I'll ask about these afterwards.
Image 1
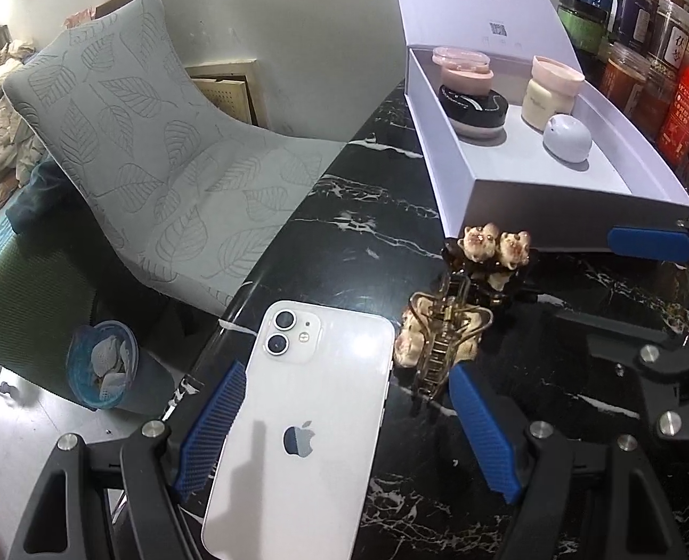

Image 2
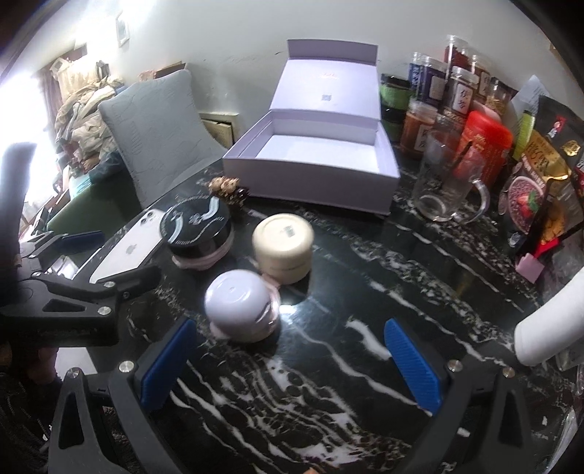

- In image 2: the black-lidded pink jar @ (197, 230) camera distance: 17.7 cm
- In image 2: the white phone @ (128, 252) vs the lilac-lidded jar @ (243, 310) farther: the white phone
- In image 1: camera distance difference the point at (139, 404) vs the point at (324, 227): 50.3 cm
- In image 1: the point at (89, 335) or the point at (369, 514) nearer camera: the point at (369, 514)
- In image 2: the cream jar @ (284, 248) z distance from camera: 18.3 cm
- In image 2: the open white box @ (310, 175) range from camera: 25.8 cm
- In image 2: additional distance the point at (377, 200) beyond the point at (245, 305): 11.7 cm
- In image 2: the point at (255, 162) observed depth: 25.8 cm
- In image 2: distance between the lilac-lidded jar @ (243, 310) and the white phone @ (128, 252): 20.5 cm
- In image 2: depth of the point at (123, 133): 56.2 cm
